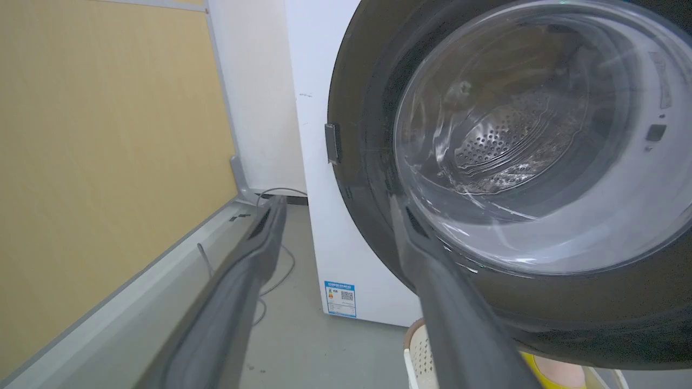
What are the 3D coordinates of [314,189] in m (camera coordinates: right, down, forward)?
(-0.052, 0.005, 0.481)

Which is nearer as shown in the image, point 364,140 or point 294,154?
point 364,140

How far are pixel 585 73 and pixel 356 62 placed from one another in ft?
0.995

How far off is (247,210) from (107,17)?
79.7 centimetres

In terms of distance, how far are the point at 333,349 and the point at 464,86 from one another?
598 millimetres

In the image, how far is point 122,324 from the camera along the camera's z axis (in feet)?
2.291

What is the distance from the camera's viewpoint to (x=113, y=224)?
2.244ft

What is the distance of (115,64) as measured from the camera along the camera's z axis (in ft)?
2.102

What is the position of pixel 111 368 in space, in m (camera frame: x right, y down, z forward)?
(-0.545, 0.426, 0.587)

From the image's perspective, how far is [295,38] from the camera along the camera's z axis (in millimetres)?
373

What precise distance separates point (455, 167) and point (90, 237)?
0.850 metres

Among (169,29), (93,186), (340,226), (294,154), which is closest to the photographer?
(340,226)

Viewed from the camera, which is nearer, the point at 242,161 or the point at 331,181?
the point at 331,181

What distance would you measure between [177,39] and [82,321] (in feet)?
2.714

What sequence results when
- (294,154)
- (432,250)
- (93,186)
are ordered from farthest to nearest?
(294,154), (93,186), (432,250)

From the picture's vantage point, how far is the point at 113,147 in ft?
2.179

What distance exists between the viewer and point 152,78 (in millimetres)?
741

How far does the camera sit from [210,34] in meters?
0.919

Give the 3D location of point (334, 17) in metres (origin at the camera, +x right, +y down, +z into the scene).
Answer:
(-0.012, -0.228, 0.351)

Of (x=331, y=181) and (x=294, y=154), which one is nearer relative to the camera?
(x=331, y=181)

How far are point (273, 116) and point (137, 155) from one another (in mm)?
473

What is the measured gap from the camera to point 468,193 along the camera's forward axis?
0.452 m

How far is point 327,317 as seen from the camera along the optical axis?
67.5cm
